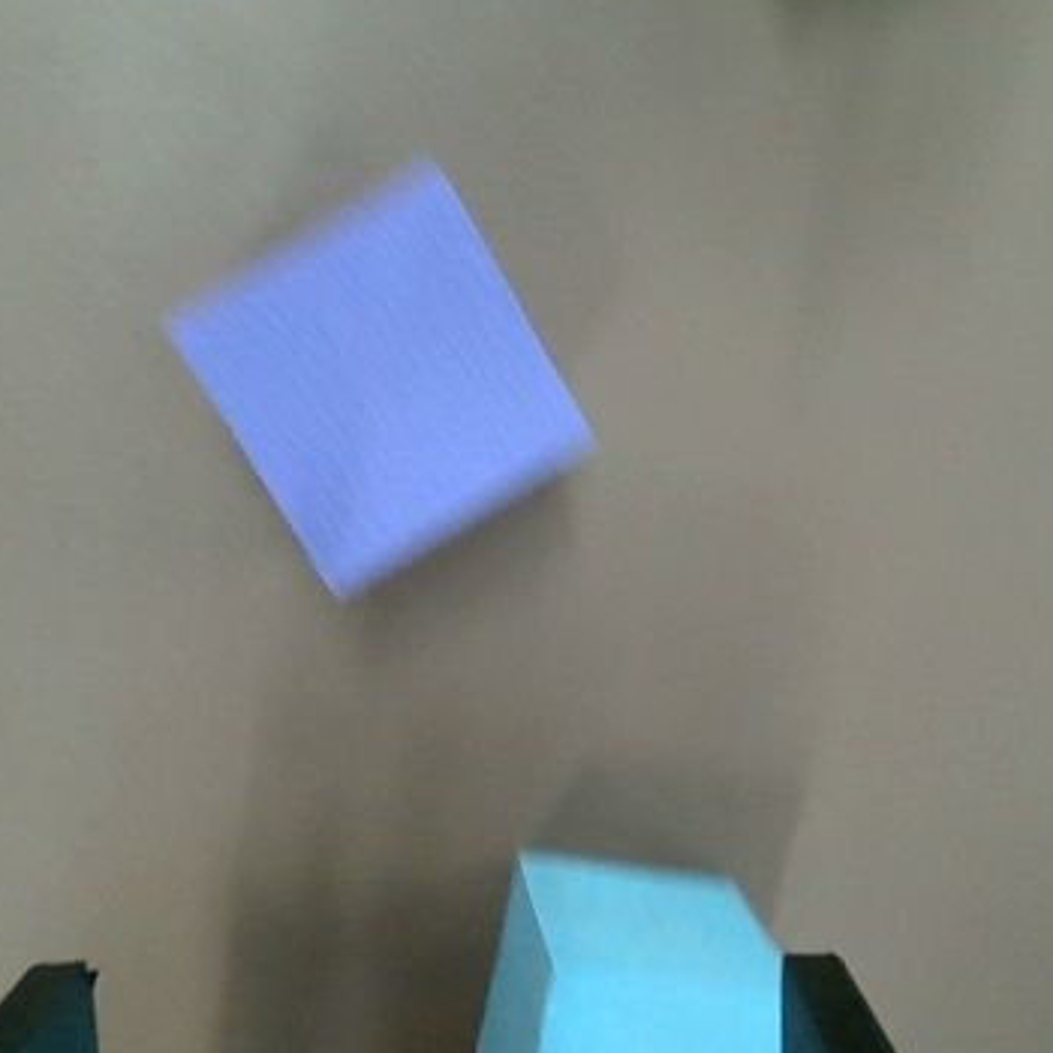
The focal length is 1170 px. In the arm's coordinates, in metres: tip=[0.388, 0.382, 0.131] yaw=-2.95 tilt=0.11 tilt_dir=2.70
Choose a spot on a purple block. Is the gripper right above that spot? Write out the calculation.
Purple block: pixel (377, 374)
Where the gripper would land: (418, 691)
Gap right in the picture ~ -0.008 m
Gap up in the picture ~ 0.082 m
Picture right, in the arm's axes = (cos(yaw), sin(yaw)) = (cos(-2.95), sin(-2.95)) = (-0.982, -0.190)
Picture up, in the arm's axes = (-sin(yaw), cos(yaw)) = (0.190, -0.982)
Move = gap right * picture right + gap up * picture up = -0.008 * (-0.982, -0.190) + 0.082 * (0.190, -0.982) = (0.023, -0.079) m
New position = tip + move = (0.388, 0.382) + (0.023, -0.079) = (0.411, 0.303) m
Distance to move = sqrt(0.023**2 + (-0.079)**2) = 0.082 m
Lined up (within 0.02 m)? 0.082 >= 0.02, so no
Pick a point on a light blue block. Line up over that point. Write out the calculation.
Light blue block: pixel (633, 1021)
Where the gripper would land: (418, 691)
Gap right in the picture ~ 0.045 m
Gap up in the picture ~ -0.061 m
Picture right, in the arm's axes = (cos(yaw), sin(yaw)) = (cos(-2.95), sin(-2.95)) = (-0.982, -0.190)
Picture up, in the arm's axes = (-sin(yaw), cos(yaw)) = (0.190, -0.982)
Move = gap right * picture right + gap up * picture up = 0.045 * (-0.982, -0.190) + (-0.061) * (0.190, -0.982) = (-0.056, 0.051) m
New position = tip + move = (0.388, 0.382) + (-0.056, 0.051) = (0.332, 0.433) m
Distance to move = sqrt((-0.056)**2 + 0.051**2) = 0.076 m
Lined up before moving (within 0.02 m)? 0.076 >= 0.02, so no
